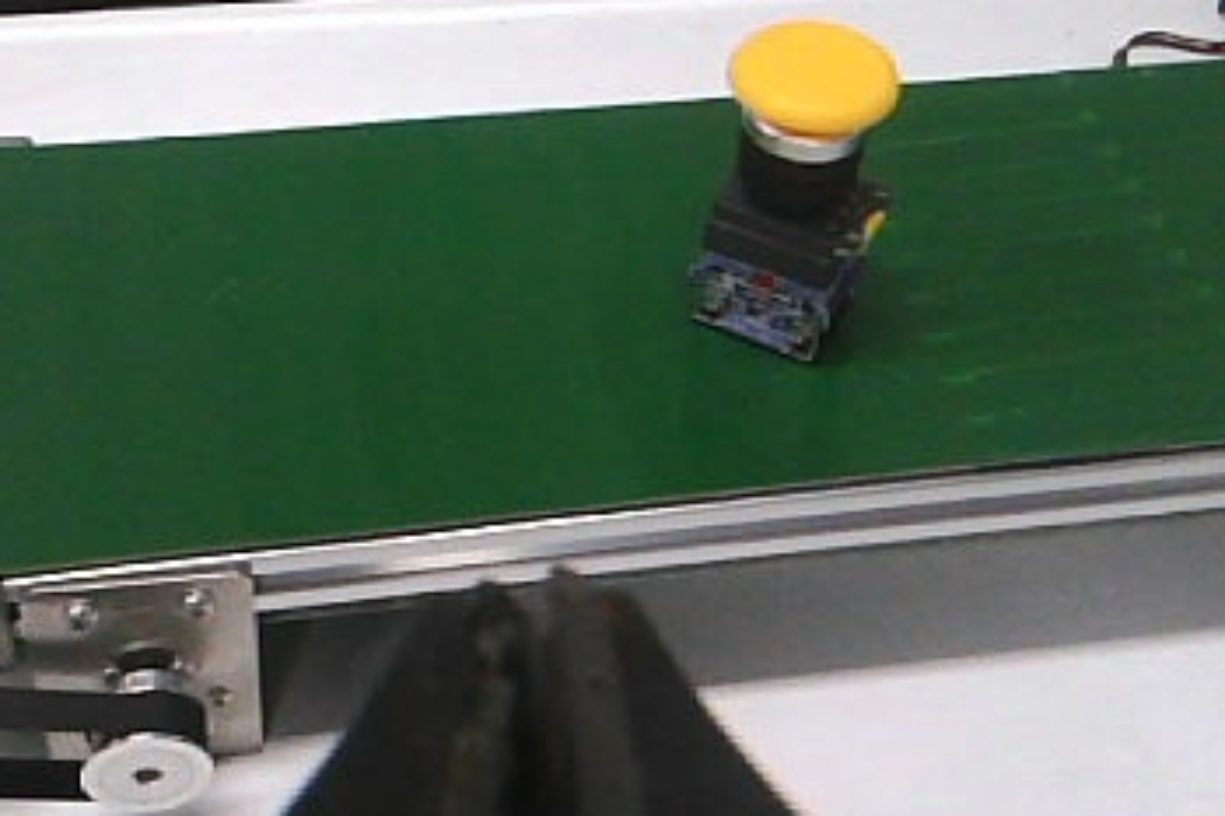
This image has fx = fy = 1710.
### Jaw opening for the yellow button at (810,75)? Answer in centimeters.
3.7

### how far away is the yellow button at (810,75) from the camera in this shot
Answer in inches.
15.0

